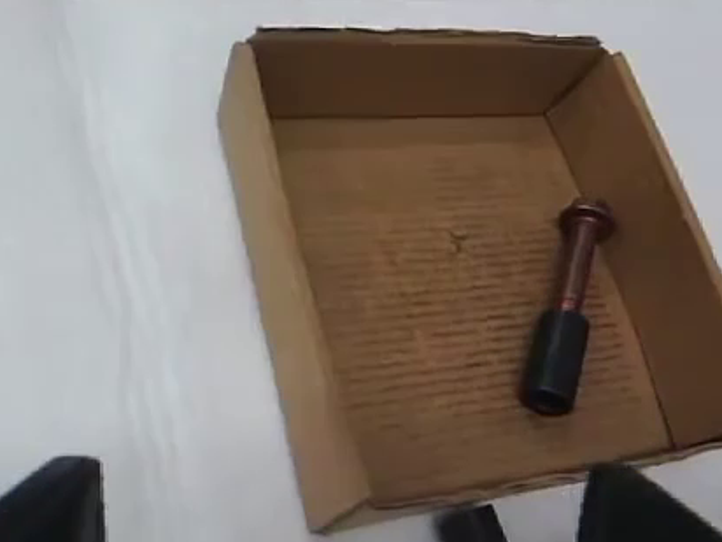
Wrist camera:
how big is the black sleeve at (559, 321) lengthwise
~3.7 centimeters.
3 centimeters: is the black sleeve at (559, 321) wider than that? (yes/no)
No.
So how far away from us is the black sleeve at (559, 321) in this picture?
~29.9 centimeters.
